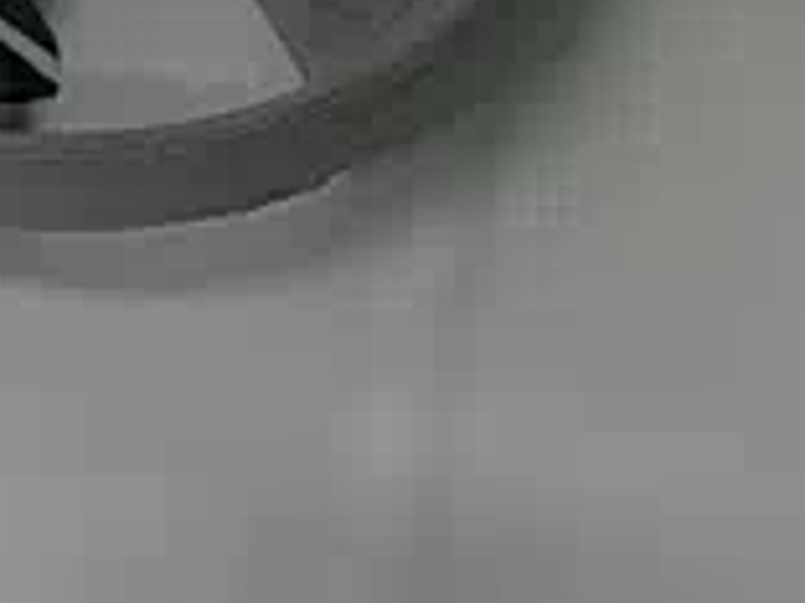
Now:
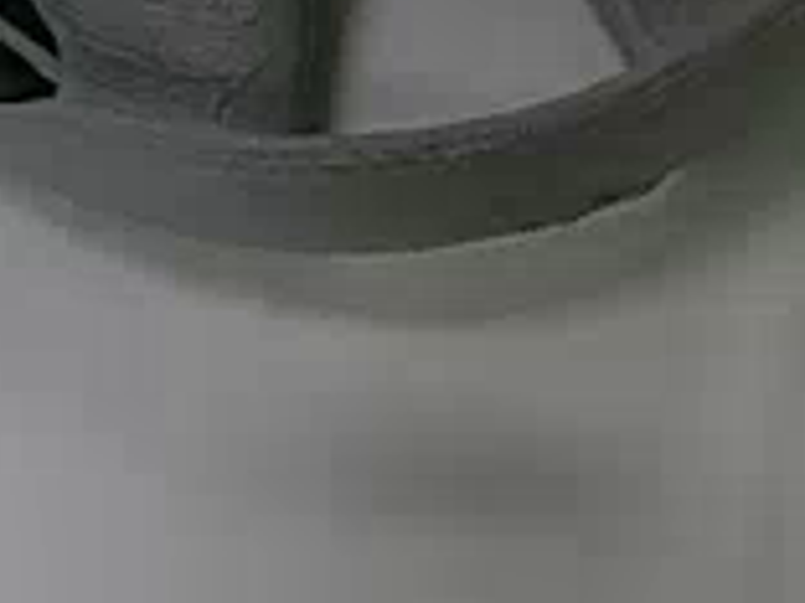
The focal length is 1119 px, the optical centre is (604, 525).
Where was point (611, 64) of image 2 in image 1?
[290, 78]
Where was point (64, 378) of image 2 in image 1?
out of view
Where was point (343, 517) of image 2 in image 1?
[54, 461]
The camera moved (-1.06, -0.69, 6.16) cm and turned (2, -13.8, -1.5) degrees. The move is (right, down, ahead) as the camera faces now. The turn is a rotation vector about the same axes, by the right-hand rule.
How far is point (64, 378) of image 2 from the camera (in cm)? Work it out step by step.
Match in image 1: out of view, so can't triangulate
Depth by eye ≈ 24.5 cm
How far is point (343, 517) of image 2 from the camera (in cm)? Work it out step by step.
Match in image 1: (54, 461)
Lens distortion: small
With the camera's turn undone = (54, 461) rotated by (-2, 13.8, 1.5) degrees = (360, 494)
Parallax in y = 494 - 517 = -23 px
Pixels from centre = 494 - 525 = -31 px
Depth = (focal length * move down - pixels from centre * move ahead) / parallax = (1119 * (-0.69) - (-31) * 6.16) / (-23) = (-772.11 - (-190.96)) / (-23) = -581.15 / (-23) = 25.3 cm
